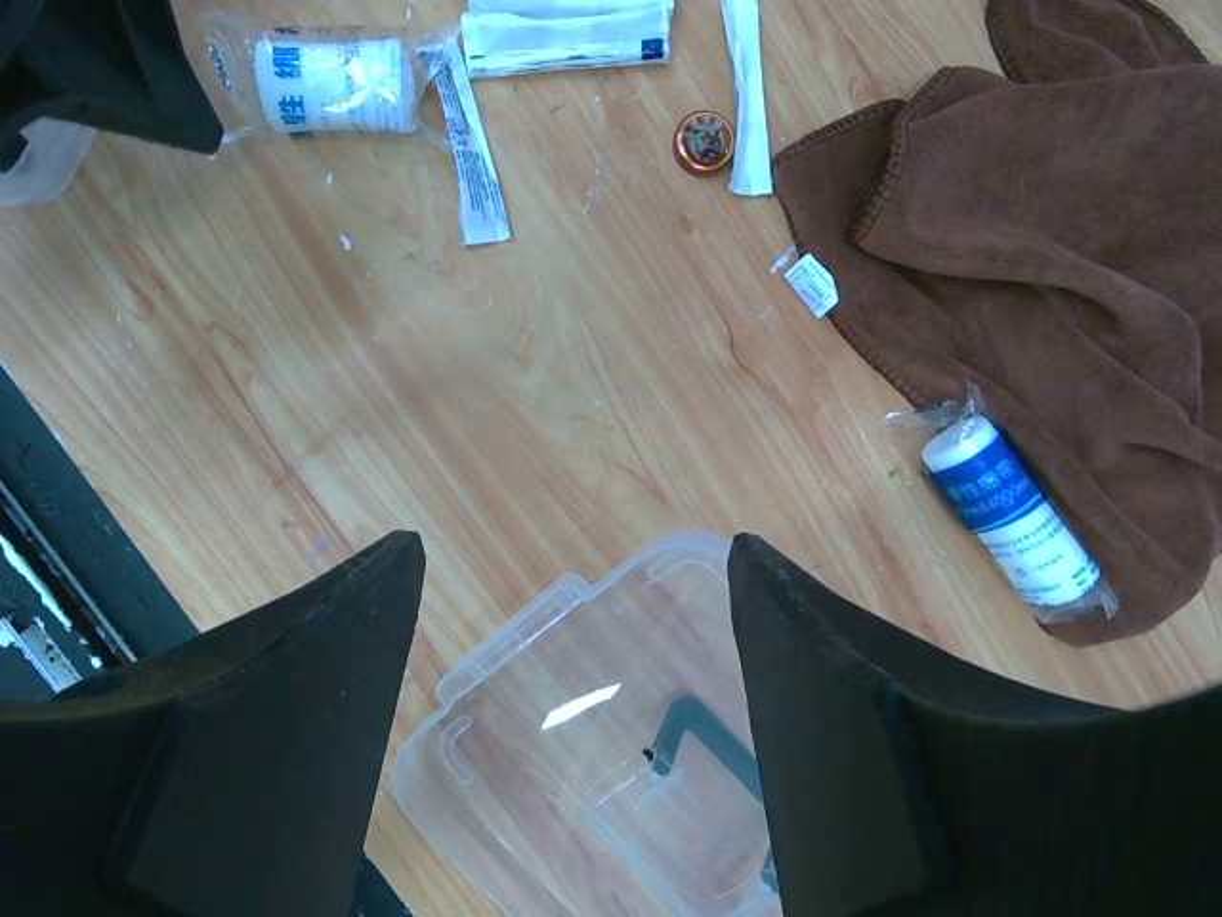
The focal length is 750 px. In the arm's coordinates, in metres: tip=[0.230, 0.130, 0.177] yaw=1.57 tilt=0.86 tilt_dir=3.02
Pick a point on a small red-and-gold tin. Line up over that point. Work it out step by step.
Small red-and-gold tin: at (701, 134)
Where the gripper would land: (536, 493)
Error right in the image ≈ 0.068 m
Error up in the image ≈ 0.150 m
Image right, in the arm's axes = (cos(yaw), sin(yaw)) = (cos(1.57), sin(1.57)) = (0.001, 1.000)
Image up, in the arm's axes = (-sin(yaw), cos(yaw)) = (-1.000, 0.001)
Move = error right · image right + error up · image up = 0.068 · (0.001, 1.000) + 0.150 · (-1.000, 0.001) = (-0.150, 0.068) m
Target = tip + move = (0.230, 0.130) + (-0.150, 0.068) = (0.080, 0.198) m
Length of the move = √((-0.150)² + 0.068²) = 0.165 m
Lined up before moving (within 0.02 m)? 0.165 ≥ 0.02, so no
